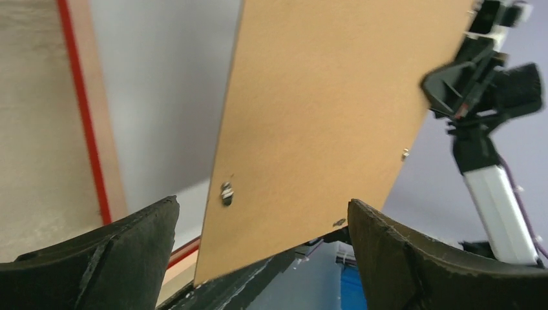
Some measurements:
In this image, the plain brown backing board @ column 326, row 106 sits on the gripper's right.
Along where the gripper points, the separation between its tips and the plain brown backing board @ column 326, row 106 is 106 millimeters.
